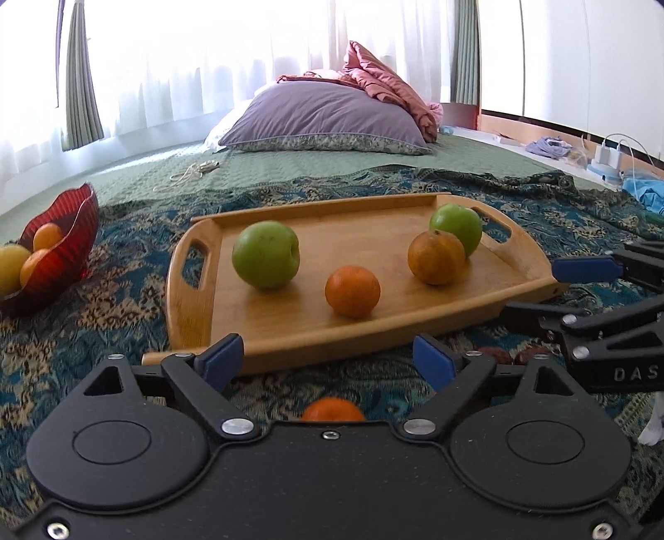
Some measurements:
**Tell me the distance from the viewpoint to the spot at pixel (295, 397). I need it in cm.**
Somewhere near 17.8 cm.

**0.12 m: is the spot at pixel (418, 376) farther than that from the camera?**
yep

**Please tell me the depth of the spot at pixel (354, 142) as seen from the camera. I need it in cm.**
Looks like 88.8 cm.

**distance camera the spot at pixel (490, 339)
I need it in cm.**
Around 21.2 cm.

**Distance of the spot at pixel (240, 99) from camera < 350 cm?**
yep

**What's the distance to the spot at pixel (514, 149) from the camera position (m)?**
Somewhere near 1.065 m.

